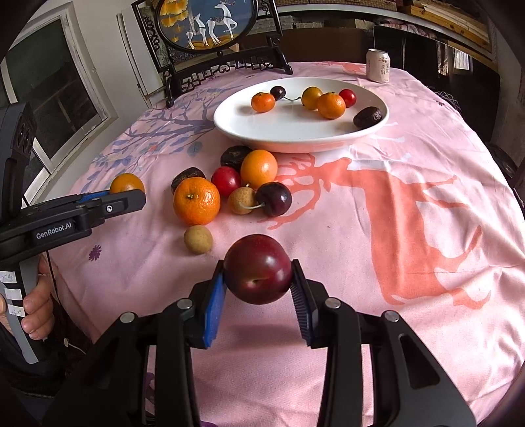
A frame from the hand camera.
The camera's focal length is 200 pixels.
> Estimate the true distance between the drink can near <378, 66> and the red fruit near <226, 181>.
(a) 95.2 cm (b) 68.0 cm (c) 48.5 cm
c
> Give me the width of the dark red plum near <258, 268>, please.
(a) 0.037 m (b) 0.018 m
a
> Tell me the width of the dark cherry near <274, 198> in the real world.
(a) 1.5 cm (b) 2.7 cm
b
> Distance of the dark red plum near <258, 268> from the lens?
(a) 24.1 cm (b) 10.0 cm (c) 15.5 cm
b
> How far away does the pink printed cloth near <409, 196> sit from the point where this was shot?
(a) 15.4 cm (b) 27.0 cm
a
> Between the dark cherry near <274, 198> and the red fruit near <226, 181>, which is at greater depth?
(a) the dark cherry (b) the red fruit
b
